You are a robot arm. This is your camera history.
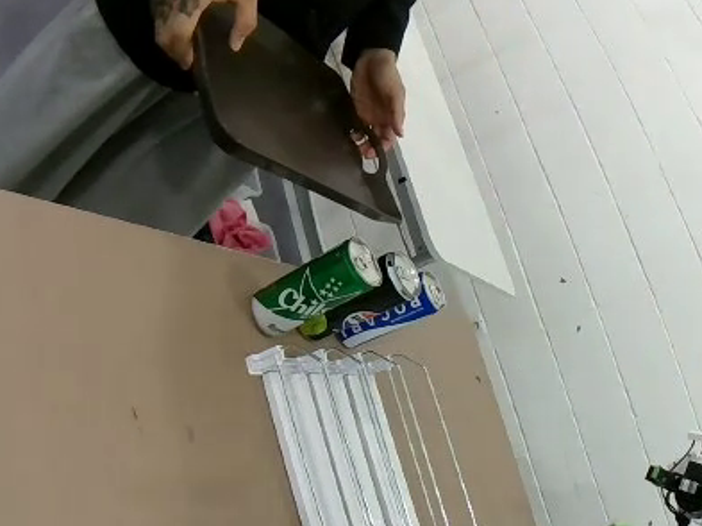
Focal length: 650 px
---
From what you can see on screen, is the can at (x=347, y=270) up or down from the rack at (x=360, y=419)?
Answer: up
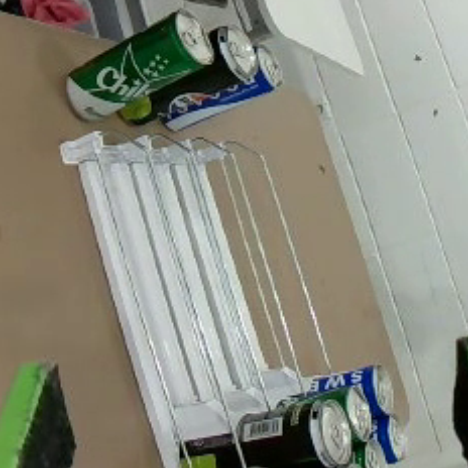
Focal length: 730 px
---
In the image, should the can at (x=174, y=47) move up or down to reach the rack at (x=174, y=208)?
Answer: down
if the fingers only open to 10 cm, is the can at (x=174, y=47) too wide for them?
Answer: No
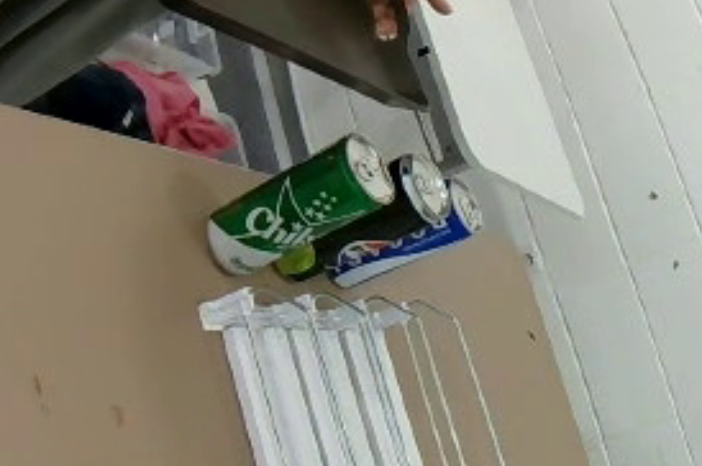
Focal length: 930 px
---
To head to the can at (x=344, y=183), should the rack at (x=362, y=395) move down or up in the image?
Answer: up
